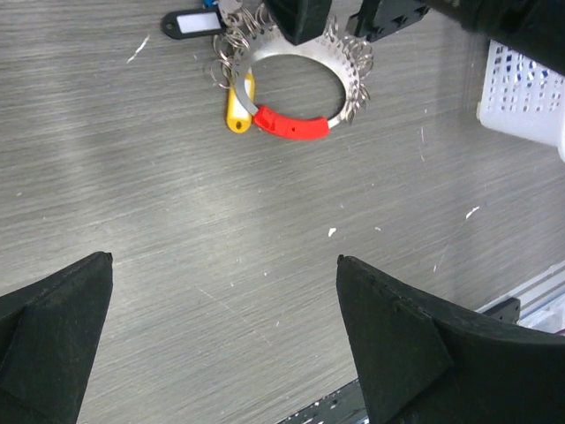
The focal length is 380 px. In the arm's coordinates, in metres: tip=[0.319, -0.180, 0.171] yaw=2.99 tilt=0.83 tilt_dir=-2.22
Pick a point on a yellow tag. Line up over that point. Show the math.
Yellow tag: at (238, 117)
Where the gripper would land: (130, 208)
Error right in the image: about 0.086 m
Error up in the image: about 0.068 m
Image right, in the arm's axes = (cos(yaw), sin(yaw)) = (cos(2.99), sin(2.99)) = (-0.989, 0.151)
Image up, in the arm's axes = (-sin(yaw), cos(yaw)) = (-0.151, -0.989)
Move = error right * image right + error up * image up = 0.086 * (-0.989, 0.151) + 0.068 * (-0.151, -0.989) = (-0.095, -0.054) m
New position = tip + move = (0.319, -0.180) + (-0.095, -0.054) = (0.224, -0.234) m
Distance to move = sqrt((-0.095)^2 + (-0.054)^2) = 0.109 m
Lined up already (within 0.02 m)? 0.109 >= 0.02, so no
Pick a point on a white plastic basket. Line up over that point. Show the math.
White plastic basket: at (537, 108)
Where the gripper would land: (130, 208)
Error right in the image: about 0.379 m
Error up in the image: about 0.083 m
Image right, in the arm's axes = (cos(yaw), sin(yaw)) = (cos(2.99), sin(2.99)) = (-0.989, 0.151)
Image up, in the arm's axes = (-sin(yaw), cos(yaw)) = (-0.151, -0.989)
Move = error right * image right + error up * image up = 0.379 * (-0.989, 0.151) + 0.083 * (-0.151, -0.989) = (-0.387, -0.025) m
New position = tip + move = (0.319, -0.180) + (-0.387, -0.025) = (-0.068, -0.205) m
Distance to move = sqrt((-0.387)^2 + (-0.025)^2) = 0.388 m
Lined up already (within 0.02 m)? 0.388 >= 0.02, so no
